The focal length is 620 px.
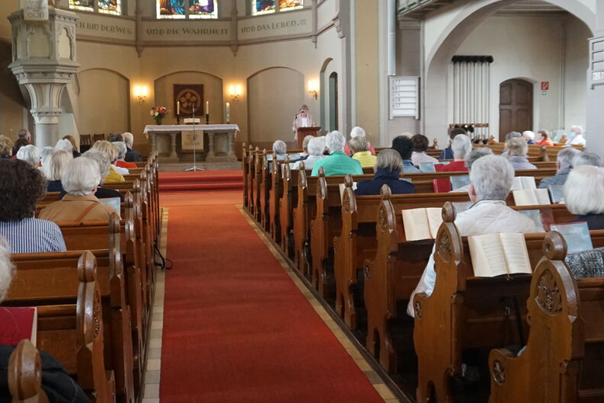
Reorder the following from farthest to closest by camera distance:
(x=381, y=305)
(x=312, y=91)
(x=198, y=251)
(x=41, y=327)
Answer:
(x=312, y=91)
(x=198, y=251)
(x=381, y=305)
(x=41, y=327)

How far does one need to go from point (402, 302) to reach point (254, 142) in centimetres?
1423

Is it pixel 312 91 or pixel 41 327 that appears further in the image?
pixel 312 91

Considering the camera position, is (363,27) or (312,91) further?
(312,91)

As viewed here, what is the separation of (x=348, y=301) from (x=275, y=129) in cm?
1370

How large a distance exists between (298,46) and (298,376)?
14.2 metres

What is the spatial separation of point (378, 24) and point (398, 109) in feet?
5.81

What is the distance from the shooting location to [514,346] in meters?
2.67

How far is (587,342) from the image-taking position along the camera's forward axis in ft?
6.45

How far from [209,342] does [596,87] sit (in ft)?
18.5

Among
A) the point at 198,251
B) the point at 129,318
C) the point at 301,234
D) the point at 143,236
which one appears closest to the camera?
the point at 129,318

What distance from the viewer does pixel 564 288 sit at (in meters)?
1.79

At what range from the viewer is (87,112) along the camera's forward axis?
15.6 metres

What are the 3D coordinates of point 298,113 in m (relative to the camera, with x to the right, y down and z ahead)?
(-0.12, -2.42, 16.90)

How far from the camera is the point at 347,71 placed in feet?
42.1

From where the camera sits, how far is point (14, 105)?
37.4ft

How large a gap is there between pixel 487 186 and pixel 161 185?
9.44 m

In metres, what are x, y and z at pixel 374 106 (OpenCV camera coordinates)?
(1.46, -1.95, 12.74)

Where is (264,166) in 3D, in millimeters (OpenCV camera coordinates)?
(-456, -425, 7464)

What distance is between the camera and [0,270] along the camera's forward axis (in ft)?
4.04

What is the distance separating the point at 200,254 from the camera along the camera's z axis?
615cm

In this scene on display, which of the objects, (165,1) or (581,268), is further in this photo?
(165,1)

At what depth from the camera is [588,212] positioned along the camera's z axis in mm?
2994
